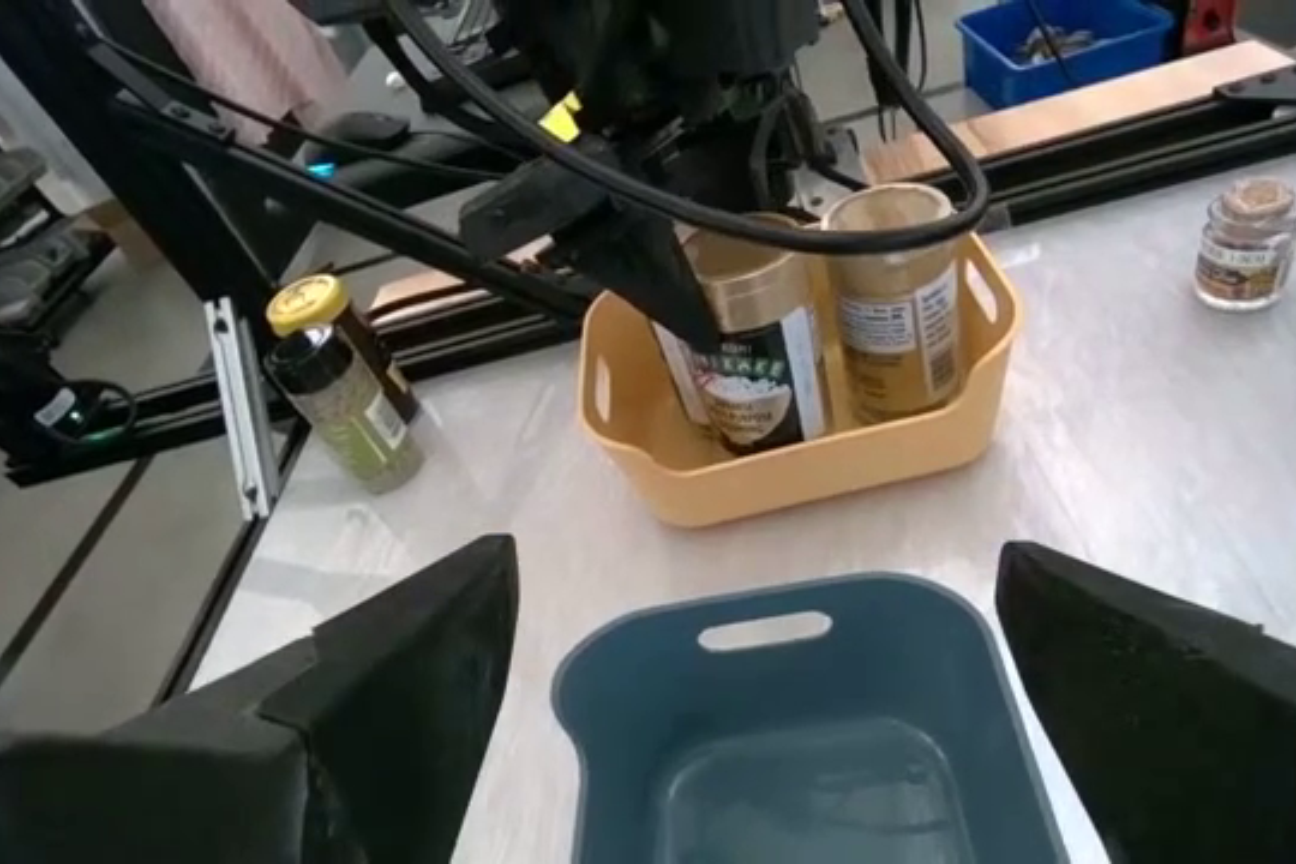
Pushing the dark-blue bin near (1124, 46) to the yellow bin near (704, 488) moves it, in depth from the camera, closer
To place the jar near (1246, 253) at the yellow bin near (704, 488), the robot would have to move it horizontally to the left in the image.
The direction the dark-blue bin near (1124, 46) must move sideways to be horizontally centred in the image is left.
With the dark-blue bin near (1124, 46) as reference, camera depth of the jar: closer.
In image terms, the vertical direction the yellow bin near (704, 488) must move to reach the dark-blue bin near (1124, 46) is up.
